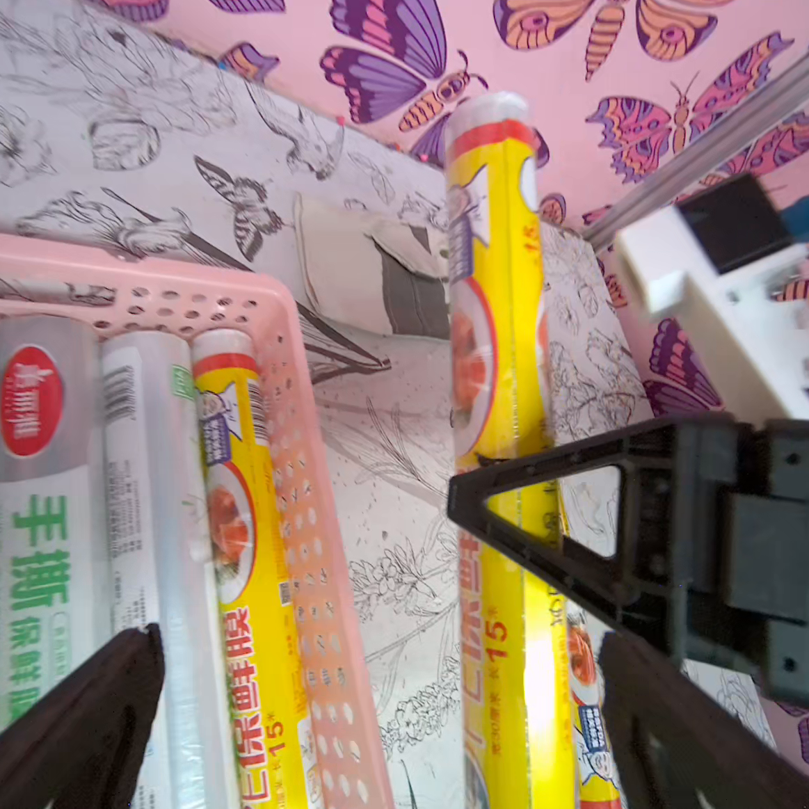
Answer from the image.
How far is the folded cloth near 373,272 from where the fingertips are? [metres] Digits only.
0.380
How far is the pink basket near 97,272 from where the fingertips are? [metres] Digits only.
0.217
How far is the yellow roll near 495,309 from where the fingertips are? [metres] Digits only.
0.133
